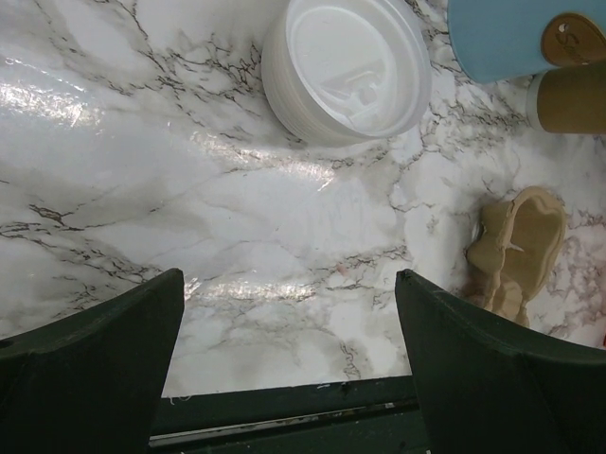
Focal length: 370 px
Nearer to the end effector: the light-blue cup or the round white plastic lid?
The round white plastic lid.

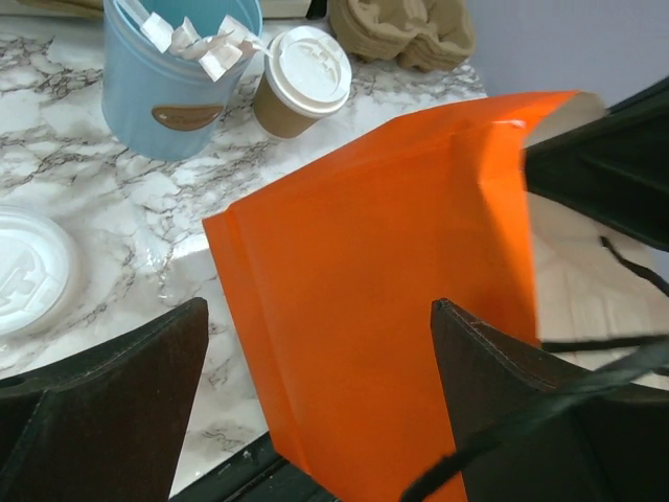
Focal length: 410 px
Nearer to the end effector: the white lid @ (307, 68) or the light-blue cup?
The light-blue cup.

